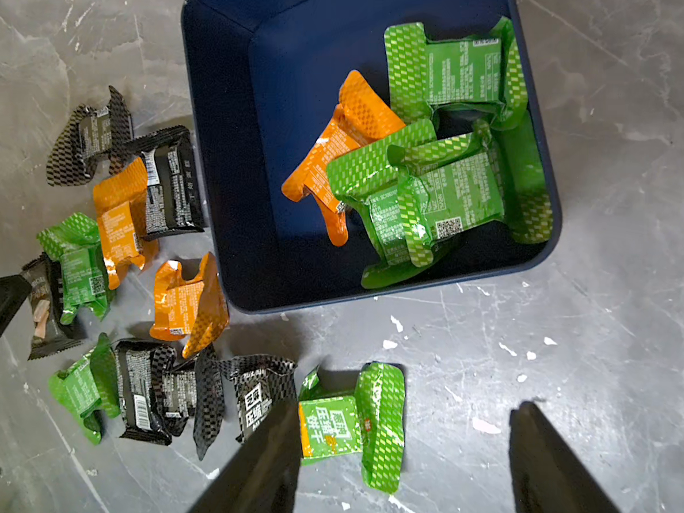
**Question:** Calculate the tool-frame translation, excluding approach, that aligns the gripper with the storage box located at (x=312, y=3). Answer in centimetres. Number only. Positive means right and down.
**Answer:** (-5.8, -8.1)

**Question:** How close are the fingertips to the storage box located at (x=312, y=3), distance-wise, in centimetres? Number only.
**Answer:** 25.4

